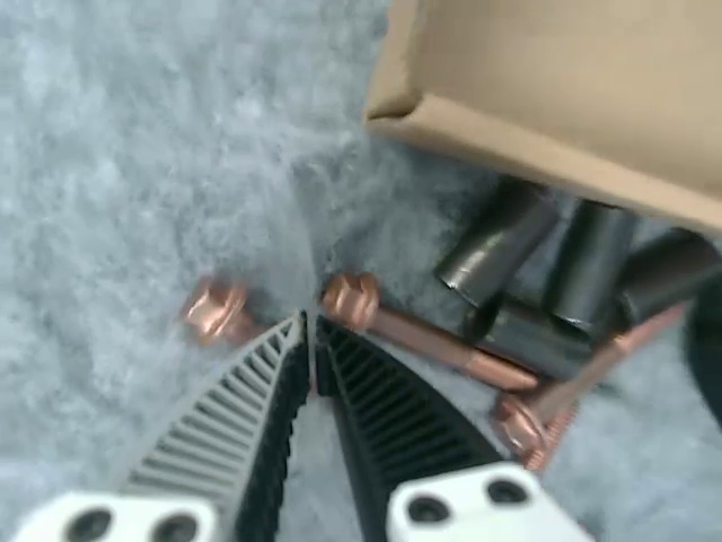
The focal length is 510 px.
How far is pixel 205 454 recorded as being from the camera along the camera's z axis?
0.09 meters

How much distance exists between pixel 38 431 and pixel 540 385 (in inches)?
5.47

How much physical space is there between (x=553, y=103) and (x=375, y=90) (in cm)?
4.8

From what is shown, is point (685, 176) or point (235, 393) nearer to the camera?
point (235, 393)

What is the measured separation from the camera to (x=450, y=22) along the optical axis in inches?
4.96

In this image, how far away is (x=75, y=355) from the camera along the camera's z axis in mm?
131

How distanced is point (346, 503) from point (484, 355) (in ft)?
0.20

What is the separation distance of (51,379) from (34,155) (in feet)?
0.19

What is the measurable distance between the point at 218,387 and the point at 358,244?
0.05 metres

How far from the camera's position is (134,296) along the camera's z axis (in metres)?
0.13

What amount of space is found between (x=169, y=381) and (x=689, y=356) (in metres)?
0.16

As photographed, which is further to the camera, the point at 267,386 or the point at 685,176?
the point at 685,176

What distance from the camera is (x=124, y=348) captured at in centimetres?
13.3

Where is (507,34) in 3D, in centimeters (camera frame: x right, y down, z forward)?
(3.7, -6.1, 12.9)

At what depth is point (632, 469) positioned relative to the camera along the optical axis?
170 mm

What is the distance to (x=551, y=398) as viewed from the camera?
0.486 feet

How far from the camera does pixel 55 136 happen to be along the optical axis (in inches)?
4.66

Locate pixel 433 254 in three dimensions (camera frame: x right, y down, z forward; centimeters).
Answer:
(2.0, -0.6, 13.9)

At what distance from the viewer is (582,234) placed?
140mm

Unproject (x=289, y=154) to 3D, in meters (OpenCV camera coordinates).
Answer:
(-0.018, -0.030, 0.127)
